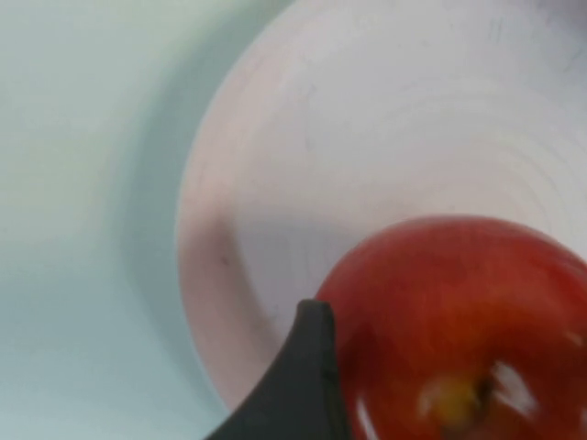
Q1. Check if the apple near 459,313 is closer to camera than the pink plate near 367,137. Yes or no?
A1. Yes.

